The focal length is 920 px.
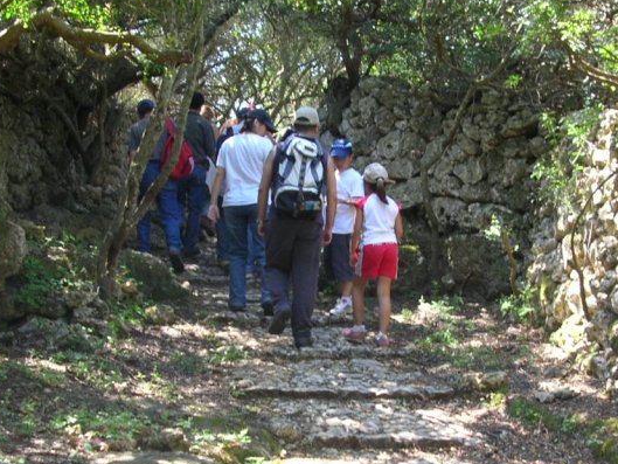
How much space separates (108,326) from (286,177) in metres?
1.92

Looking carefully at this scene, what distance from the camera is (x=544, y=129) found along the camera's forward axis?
10.3 meters

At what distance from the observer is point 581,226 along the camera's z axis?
26.8 ft

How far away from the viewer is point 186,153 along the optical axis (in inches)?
449

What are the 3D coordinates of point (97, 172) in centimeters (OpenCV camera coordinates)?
(-286, -79, 1272)

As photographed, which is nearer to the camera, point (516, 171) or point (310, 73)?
point (516, 171)

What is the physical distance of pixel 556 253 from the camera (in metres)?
9.01

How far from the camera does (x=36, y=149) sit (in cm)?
1117

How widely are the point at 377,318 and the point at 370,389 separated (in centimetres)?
287

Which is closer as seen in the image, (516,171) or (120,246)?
(120,246)

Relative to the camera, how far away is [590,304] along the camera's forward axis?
24.9ft

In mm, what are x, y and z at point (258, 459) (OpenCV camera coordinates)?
(-296, 1341, 5366)

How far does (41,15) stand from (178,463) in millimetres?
2827

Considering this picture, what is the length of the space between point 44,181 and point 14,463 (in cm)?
747

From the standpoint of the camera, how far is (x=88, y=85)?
12132mm

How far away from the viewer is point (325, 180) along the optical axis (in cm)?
810

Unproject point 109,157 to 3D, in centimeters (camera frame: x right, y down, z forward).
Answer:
(-282, -104, 1326)

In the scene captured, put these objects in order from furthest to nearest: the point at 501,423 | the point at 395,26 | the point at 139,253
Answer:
the point at 395,26 > the point at 139,253 > the point at 501,423

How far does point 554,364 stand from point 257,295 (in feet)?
12.9

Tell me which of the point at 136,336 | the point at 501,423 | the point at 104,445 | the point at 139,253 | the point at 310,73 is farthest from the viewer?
the point at 310,73

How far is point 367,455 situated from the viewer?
19.2ft

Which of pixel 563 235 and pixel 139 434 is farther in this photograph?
pixel 563 235

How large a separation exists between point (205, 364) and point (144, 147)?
204 centimetres
